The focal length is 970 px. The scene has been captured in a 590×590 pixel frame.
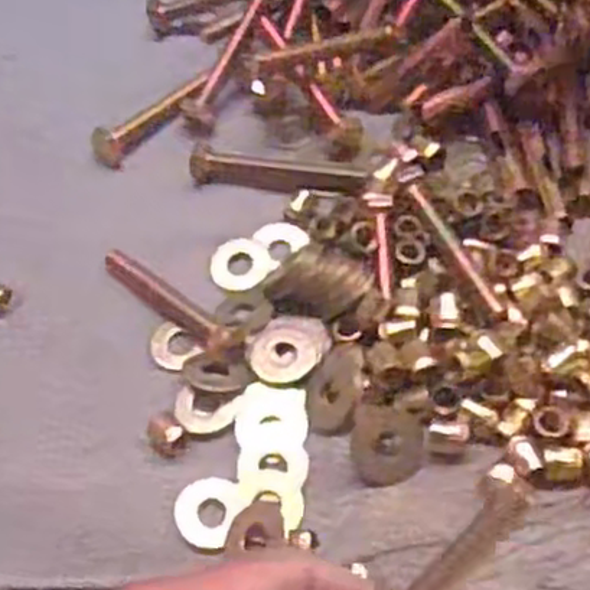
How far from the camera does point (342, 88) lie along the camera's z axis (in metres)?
0.372

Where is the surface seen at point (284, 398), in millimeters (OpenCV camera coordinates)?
(-3, 32, 296)

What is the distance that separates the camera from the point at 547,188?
329 millimetres

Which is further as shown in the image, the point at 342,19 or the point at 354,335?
the point at 342,19

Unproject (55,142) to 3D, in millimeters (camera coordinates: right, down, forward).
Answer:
(-95, -60, 389)

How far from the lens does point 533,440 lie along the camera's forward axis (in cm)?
27.1

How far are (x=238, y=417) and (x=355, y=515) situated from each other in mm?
47

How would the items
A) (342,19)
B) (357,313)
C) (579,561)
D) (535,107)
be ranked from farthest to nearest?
(342,19) → (535,107) → (357,313) → (579,561)

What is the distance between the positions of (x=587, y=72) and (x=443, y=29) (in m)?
0.053

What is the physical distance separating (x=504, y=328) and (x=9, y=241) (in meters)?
0.180

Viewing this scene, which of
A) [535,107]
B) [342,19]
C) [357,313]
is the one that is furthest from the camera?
[342,19]

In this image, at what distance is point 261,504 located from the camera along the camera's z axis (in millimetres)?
275

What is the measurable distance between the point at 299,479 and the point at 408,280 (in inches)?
2.90

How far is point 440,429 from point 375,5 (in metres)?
0.180

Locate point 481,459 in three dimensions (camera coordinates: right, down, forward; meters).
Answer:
(0.052, 0.046, 0.273)

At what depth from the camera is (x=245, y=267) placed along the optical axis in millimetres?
330

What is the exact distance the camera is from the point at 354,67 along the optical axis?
1.220ft

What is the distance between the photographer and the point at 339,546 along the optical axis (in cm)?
26.5

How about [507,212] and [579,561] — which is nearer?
[579,561]

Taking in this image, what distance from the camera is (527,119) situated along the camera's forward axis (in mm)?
346

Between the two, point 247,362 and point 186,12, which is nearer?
point 247,362

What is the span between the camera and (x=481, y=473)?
10.67 inches

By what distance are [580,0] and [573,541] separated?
206mm
